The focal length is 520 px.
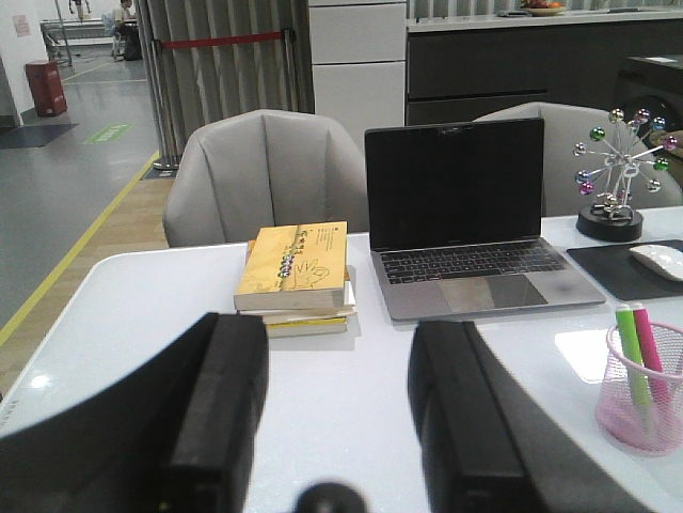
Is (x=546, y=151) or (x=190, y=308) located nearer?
(x=190, y=308)

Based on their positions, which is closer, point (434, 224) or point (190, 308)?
point (190, 308)

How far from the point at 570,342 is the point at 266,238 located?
0.459 m

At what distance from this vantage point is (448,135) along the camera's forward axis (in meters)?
0.854

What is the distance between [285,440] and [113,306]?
0.390 m

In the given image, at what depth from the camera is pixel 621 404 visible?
50.3 centimetres

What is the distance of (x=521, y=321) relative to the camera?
0.709 metres

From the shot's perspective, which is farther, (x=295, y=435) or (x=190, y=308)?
(x=190, y=308)

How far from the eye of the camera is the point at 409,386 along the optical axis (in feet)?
0.361

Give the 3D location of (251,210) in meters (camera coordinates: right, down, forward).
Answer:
(-0.210, -0.052, 1.208)

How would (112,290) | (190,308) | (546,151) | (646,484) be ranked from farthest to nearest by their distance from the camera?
(546,151), (112,290), (190,308), (646,484)

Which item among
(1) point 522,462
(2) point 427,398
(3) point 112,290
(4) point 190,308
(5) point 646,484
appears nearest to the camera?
(1) point 522,462

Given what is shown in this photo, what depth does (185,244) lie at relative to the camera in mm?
1100

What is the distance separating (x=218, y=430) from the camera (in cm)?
8.3

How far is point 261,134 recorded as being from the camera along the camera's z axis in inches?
47.76

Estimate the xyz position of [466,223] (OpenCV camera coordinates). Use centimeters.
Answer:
(21.3, -1.5, 89.6)

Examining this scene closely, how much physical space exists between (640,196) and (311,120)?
0.731 meters

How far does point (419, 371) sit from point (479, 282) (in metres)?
0.707

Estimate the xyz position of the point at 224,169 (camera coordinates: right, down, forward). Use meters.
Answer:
(-0.264, -0.142, 1.174)

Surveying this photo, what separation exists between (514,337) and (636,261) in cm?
30.5

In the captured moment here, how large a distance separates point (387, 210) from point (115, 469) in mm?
822

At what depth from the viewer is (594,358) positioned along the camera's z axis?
2.082 ft

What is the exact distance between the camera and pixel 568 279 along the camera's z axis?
783 millimetres
